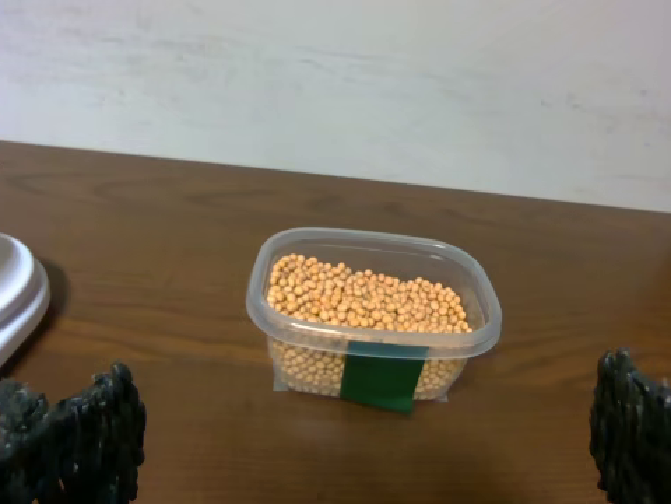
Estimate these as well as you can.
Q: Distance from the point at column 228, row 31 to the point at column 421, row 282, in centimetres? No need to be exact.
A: 38 centimetres
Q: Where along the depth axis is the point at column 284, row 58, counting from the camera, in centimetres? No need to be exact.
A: 54 centimetres
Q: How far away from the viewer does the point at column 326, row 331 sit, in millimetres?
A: 248 millimetres
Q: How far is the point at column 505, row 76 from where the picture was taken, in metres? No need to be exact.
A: 0.54 metres
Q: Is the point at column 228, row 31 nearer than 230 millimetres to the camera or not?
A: no
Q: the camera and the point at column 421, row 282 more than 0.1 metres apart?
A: yes
